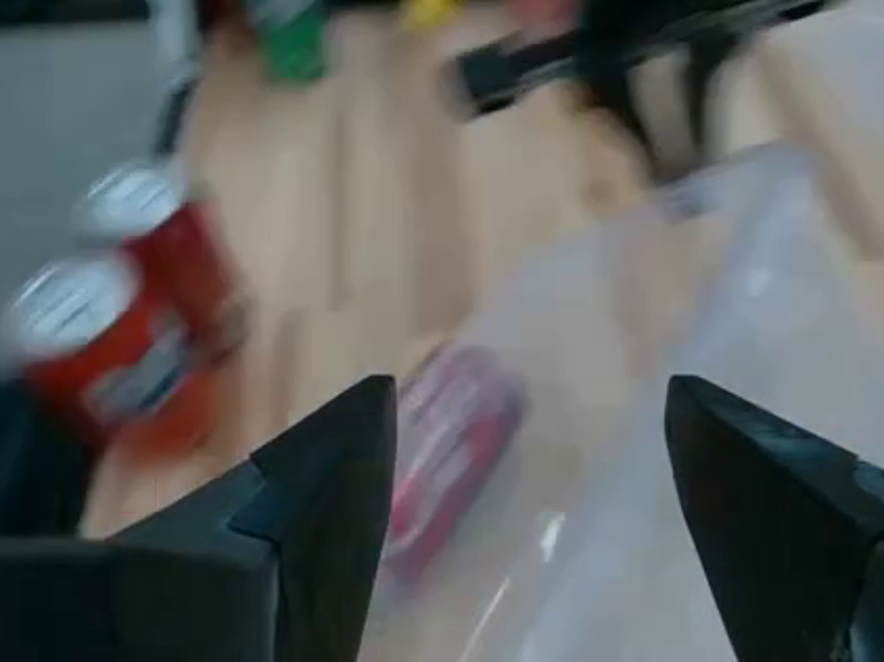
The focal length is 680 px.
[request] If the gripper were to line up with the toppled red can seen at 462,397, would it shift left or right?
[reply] left
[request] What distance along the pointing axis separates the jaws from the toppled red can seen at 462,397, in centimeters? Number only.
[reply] 26.4
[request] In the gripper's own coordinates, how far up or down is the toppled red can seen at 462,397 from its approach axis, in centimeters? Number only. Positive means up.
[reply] -15.0
